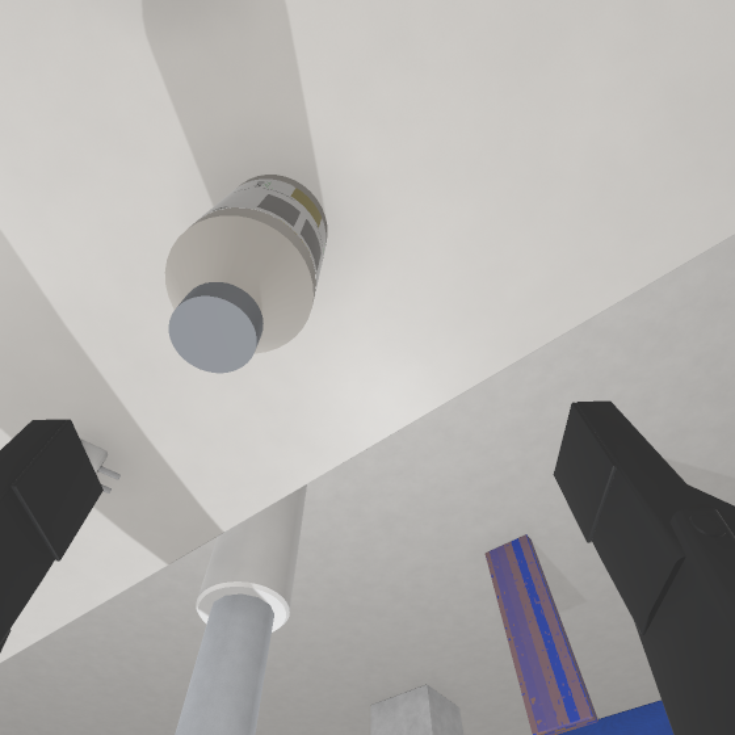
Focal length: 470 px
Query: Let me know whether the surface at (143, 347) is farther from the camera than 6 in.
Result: Yep.
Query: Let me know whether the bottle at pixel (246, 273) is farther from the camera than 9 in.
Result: Nope.
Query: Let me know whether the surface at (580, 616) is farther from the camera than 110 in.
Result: Nope.
